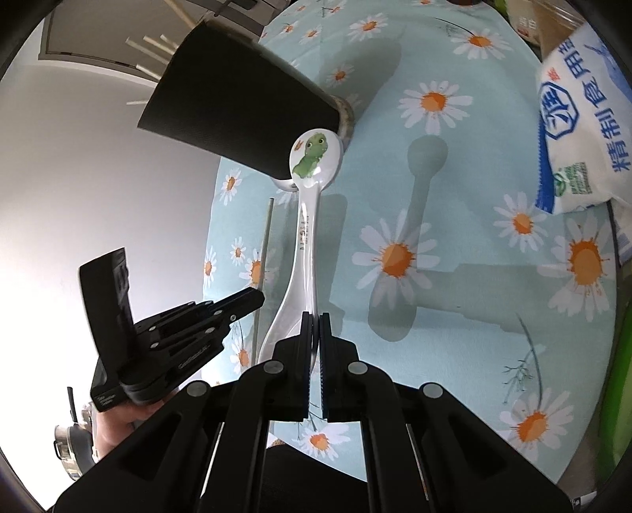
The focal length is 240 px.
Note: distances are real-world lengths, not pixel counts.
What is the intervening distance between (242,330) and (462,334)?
0.762ft

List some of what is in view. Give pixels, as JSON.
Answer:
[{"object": "white spoon", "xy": [306, 220]}]

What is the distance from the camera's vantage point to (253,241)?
10.84 inches

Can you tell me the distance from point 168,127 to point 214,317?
0.15 metres

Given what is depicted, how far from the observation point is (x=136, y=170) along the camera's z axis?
104.7 cm

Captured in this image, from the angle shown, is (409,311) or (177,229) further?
(177,229)

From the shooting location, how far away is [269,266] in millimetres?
250

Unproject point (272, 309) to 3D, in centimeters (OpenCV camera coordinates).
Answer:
(-4.1, 4.8, 23.9)

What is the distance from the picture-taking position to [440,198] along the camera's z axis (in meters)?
0.14

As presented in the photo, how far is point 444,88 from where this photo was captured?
0.14m

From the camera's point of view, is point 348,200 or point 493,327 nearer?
point 493,327

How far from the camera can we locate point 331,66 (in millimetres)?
227

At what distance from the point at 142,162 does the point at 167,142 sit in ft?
0.71

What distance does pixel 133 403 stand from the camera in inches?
4.57

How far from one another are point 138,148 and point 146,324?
142.0cm

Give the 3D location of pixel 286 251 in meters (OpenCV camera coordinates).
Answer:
(-0.026, -0.010, 0.235)

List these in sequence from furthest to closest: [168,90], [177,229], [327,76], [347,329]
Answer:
[177,229]
[327,76]
[347,329]
[168,90]

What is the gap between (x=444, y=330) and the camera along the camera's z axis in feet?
0.43
